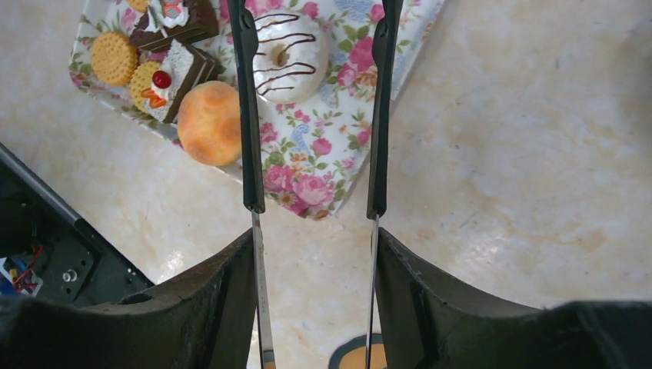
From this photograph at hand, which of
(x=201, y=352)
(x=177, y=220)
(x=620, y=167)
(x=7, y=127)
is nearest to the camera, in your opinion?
(x=201, y=352)

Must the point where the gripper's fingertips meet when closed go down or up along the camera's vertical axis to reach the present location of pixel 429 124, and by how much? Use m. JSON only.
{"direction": "up", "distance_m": 0.068}

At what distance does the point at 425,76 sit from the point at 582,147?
0.391 feet

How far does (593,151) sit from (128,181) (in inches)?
15.67

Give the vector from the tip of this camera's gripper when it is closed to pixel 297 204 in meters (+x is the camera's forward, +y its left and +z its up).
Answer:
(0.128, 0.020, 0.006)

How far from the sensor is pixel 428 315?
0.237 feet

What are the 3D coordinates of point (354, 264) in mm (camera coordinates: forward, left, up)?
(280, -24, -65)

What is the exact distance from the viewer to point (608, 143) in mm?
224

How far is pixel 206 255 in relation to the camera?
0.317 m

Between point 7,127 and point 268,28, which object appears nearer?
point 268,28

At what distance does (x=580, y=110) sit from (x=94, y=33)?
1.373 ft

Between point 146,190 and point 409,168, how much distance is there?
25.3cm

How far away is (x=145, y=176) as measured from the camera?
32.7 cm

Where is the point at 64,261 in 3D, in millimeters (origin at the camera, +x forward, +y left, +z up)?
(354, 281, -81)

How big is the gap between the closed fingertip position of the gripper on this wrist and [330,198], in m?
0.127

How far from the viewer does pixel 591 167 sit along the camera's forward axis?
22.8cm

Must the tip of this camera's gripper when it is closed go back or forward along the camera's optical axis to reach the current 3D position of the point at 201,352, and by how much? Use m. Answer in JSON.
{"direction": "back", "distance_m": 0.077}

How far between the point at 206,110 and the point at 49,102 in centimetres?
22.5

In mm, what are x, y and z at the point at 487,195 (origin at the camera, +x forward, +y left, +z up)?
(247, -120, -7)

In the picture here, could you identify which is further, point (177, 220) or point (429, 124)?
point (177, 220)

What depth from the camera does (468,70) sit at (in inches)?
9.54

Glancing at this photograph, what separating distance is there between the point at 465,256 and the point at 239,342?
202mm

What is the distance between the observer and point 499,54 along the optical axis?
236 mm

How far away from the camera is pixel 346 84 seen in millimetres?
263

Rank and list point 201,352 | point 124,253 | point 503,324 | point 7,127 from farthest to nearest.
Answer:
point 7,127, point 124,253, point 201,352, point 503,324

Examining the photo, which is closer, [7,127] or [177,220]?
[177,220]

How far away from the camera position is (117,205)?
13.36 inches
